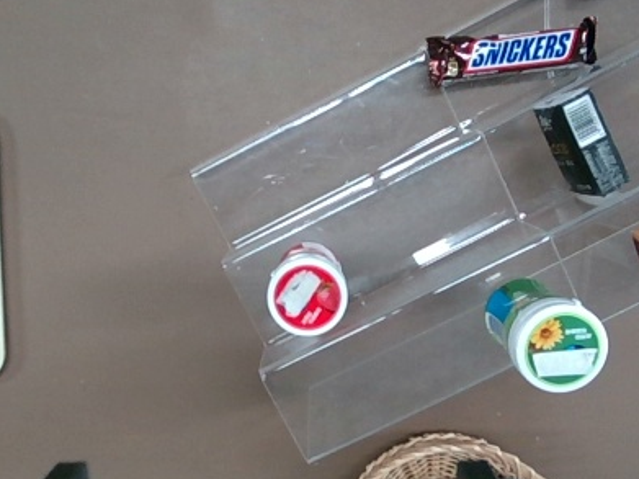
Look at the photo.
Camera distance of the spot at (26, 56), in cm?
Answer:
around 56.0 cm
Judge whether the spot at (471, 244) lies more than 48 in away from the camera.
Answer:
no
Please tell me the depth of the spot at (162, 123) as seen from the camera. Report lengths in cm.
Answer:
around 56.5 cm
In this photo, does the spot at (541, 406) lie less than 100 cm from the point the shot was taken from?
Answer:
yes
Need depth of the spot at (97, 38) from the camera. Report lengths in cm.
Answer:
around 55.6 cm
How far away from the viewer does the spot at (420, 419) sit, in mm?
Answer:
around 607 mm
